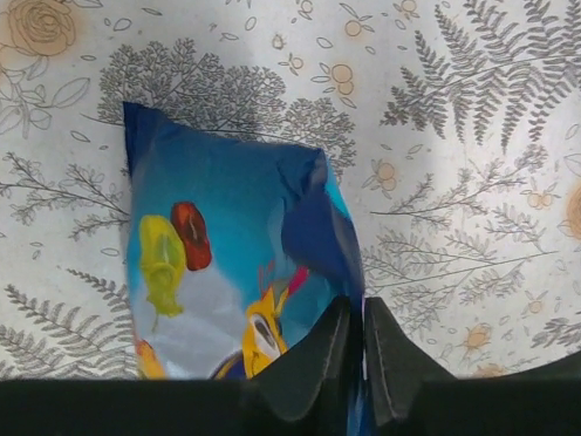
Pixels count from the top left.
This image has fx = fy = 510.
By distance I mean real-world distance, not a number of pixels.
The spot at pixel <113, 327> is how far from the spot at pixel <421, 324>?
around 18.1 centimeters
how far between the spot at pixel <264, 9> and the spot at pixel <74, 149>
around 11.6 centimeters
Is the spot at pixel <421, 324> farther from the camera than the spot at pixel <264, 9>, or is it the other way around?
the spot at pixel <421, 324>
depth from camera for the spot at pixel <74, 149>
around 26.3 centimeters
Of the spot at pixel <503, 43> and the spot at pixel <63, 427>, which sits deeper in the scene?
the spot at pixel <503, 43>
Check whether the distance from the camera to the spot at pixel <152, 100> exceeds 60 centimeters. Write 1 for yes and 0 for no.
0
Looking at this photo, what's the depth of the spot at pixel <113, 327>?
around 28.5 centimeters
